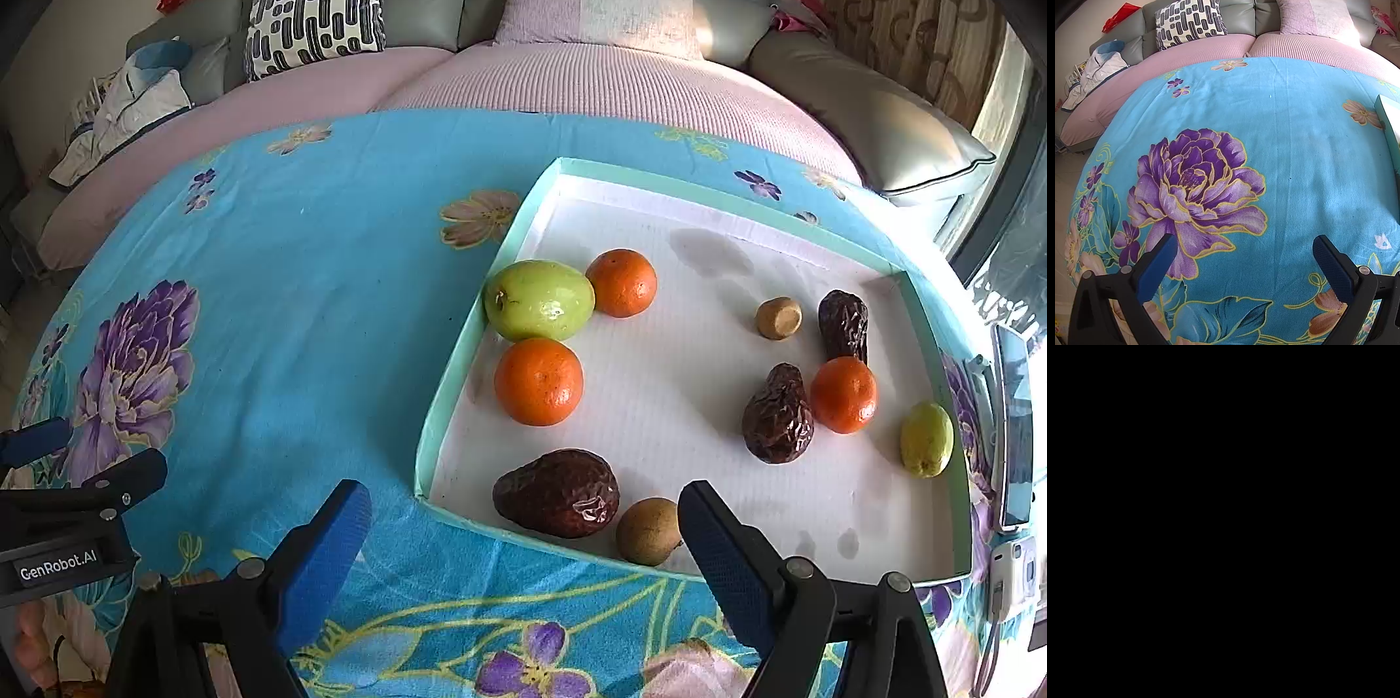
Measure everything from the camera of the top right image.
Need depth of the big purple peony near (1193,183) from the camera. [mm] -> 180 millimeters
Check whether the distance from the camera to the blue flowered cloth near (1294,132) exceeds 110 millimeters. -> yes
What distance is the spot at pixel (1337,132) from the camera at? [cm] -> 18.2 centimeters
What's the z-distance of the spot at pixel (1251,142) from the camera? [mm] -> 196 millimeters
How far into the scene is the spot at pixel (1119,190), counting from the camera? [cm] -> 20.1 centimeters
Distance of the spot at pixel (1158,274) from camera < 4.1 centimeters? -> no
